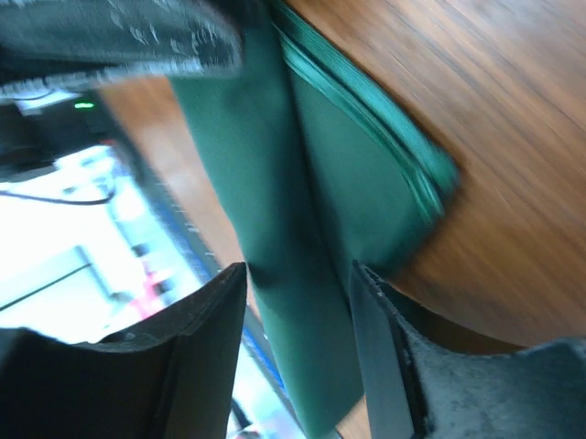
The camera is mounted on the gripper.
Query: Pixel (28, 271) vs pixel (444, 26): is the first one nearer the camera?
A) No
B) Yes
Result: A) No
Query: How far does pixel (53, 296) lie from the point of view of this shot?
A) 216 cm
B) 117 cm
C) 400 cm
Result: A) 216 cm
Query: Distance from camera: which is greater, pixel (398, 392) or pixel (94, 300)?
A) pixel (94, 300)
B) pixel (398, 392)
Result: A) pixel (94, 300)
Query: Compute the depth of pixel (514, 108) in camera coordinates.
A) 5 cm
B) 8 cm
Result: B) 8 cm
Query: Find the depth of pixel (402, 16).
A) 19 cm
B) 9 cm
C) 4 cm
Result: B) 9 cm
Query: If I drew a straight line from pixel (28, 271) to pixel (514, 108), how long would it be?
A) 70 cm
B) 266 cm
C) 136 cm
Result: B) 266 cm
